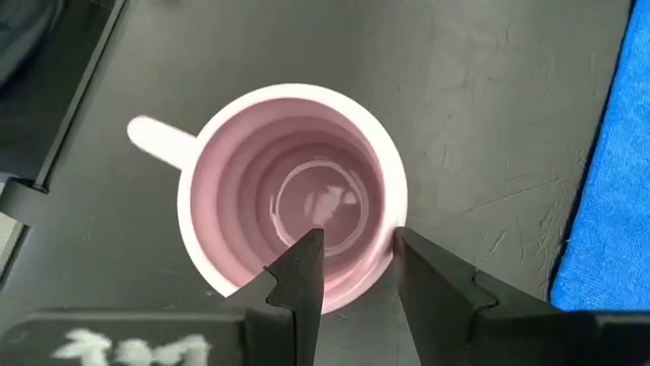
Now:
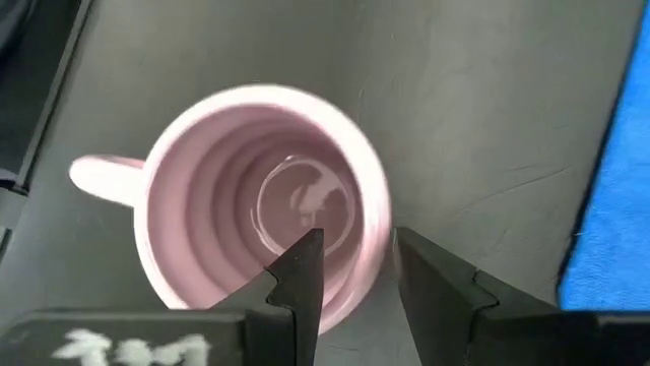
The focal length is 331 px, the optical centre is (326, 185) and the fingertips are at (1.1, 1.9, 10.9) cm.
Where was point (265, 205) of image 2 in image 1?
[284, 202]
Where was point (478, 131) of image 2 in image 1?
[477, 140]
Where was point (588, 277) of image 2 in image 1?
[577, 281]
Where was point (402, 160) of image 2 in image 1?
[408, 164]
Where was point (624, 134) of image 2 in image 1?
[607, 150]
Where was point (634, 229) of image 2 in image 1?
[618, 237]
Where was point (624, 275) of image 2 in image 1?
[609, 279]
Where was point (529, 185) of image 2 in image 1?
[523, 193]
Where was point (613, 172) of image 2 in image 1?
[599, 183]
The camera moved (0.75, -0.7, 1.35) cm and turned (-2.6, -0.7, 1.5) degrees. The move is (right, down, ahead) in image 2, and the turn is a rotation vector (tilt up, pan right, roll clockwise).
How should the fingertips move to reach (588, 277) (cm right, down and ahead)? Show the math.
In image 1: (577, 281)
Lens distortion: small
With the camera's turn undone = (577, 281) rotated by (2.6, 0.7, -1.5) degrees = (583, 259)
Parallax in y = 259 − 277 = -18 px
Pixels from centre = 259 − 185 = 74 px
Depth = (focal length × move down − pixels from centre × move ahead) / parallax = (331 × (-0.7) − 74 × 1.35) / (-18) = (-231.7 − 99.9) / (-18) = -331.6 / (-18) = 18.4 cm
Right of the camera = (x − centre x) × depth / focal length = (588 − 326) × 18.4 / 331 = 14.6 cm
Down from the camera = (y − centre y) × depth / focal length = (277 − 185) × 18.4 / 331 = 5.1 cm
From the fingertips = (right, down, depth) − fingertips = (14.6, 5.1, 18.4) − (1.1, 1.9, 10.9) = (13.5, 3.2, 7.5) cm
Between the fingers? no
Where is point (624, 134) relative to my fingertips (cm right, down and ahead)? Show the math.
In image 1: (607, 150)
Lens distortion: small
With the camera's turn undone = (607, 150) rotated by (2.6, 0.7, -1.5) degrees = (615, 127)
Parallax in x = 615 − 624 = -9 px, too small to triangulate
Estimated depth ≈ 18.3 cm
Right of the camera = (x − centre x) × depth / focal length = (624 − 326) × 18.3 / 331 = 16.5 cm
Down from the camera = (y − centre y) × depth / focal length = (134 − 185) × 18.3 / 331 = -2.8 cm
From the fingertips = (right, down, depth) − fingertips = (16.5, -2.8, 18.3) − (1.1, 1.9, 10.9) = (15.4, -4.7, 7.4) cm
Between the fingers? no
